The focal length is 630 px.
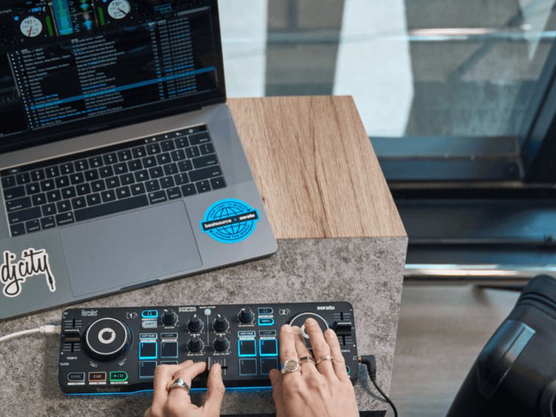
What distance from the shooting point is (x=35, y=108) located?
0.94 m

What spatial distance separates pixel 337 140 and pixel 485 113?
92cm

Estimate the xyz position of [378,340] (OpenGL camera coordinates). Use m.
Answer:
(0.14, -0.18, -0.88)

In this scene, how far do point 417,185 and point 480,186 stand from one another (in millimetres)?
175

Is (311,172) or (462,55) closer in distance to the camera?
(311,172)

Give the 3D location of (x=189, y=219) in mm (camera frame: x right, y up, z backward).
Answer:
(-134, -16, -940)

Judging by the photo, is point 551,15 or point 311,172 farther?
point 551,15

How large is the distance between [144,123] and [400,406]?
966 millimetres

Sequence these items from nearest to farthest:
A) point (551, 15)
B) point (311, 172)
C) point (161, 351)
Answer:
point (161, 351) < point (311, 172) < point (551, 15)

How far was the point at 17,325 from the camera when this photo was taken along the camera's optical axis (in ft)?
2.81

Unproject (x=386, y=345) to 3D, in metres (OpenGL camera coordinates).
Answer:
(0.15, -0.19, -0.88)

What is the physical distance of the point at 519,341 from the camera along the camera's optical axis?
108 centimetres

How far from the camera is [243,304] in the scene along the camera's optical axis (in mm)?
878

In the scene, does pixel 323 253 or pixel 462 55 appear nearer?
pixel 323 253

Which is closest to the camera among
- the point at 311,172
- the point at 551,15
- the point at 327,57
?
the point at 311,172

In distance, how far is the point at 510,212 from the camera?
5.86ft

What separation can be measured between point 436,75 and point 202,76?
1.03 metres

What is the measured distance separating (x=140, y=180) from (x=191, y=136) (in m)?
0.11

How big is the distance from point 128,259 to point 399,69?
1.21 meters

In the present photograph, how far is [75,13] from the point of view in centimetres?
87

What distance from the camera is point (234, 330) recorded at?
847mm

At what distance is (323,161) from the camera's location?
3.42ft

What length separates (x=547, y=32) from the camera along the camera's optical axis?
5.17 ft
